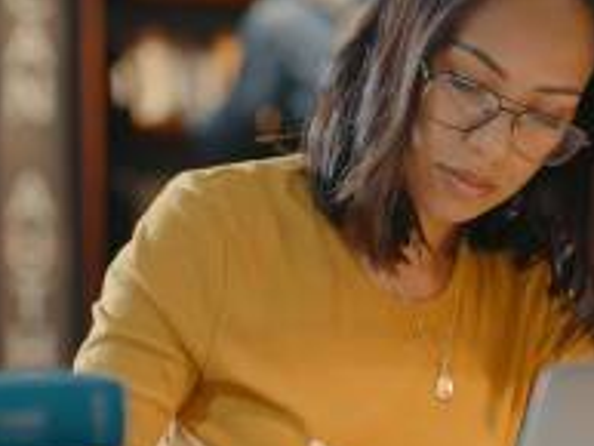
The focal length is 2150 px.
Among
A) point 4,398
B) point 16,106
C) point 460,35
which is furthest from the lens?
point 16,106

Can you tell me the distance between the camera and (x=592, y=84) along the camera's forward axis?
6.57 ft

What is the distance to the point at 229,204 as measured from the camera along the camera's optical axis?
200 cm

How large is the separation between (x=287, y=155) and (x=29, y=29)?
10.7ft

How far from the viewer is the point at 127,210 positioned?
5499 mm

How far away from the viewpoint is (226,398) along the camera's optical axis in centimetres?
196

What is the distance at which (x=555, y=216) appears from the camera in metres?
2.11

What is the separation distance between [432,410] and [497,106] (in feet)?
1.00

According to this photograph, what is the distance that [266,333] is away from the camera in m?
1.97

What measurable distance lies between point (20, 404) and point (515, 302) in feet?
3.35

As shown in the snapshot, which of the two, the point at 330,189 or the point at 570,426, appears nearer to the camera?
the point at 570,426

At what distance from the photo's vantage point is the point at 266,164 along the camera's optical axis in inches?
81.2

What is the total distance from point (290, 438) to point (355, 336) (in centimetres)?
12

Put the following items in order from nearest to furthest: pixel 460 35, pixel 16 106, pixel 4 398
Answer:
pixel 4 398 → pixel 460 35 → pixel 16 106

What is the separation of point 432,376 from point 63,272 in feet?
11.2

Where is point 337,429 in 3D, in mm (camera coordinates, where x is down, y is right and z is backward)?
(189, 36, -1964)

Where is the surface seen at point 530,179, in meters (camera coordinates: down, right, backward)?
(-0.04, 0.23, -2.09)

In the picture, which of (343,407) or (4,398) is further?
(343,407)

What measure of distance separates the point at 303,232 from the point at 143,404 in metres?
0.26

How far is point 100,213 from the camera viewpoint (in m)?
5.35

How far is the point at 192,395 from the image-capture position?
1975 mm

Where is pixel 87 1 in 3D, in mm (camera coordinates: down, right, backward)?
(-543, -511, -5359)

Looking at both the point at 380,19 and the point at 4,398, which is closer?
the point at 4,398
